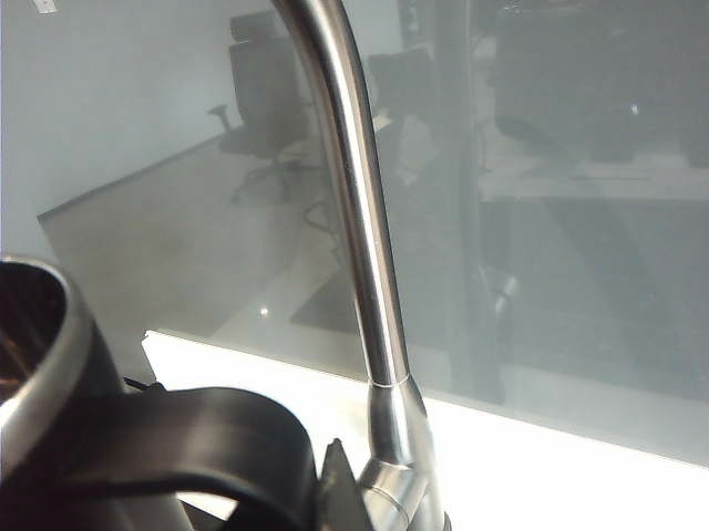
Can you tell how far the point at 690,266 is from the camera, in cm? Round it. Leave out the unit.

25

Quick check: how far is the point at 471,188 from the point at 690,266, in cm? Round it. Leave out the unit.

12

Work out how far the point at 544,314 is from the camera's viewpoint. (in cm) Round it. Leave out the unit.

30

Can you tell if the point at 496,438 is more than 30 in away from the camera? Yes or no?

No.

